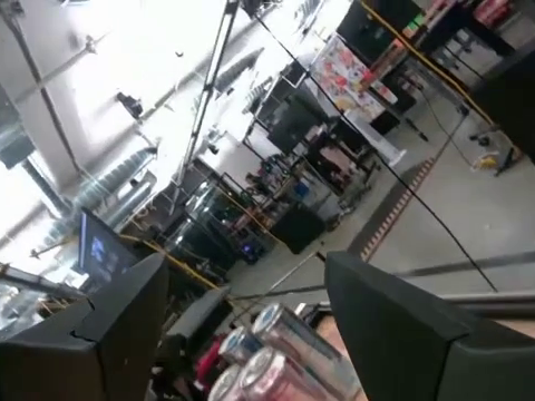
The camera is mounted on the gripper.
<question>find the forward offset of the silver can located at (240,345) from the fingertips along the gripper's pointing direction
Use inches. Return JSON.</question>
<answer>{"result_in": 11.3}</answer>
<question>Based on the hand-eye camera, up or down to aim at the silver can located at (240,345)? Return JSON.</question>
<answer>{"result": "down"}</answer>
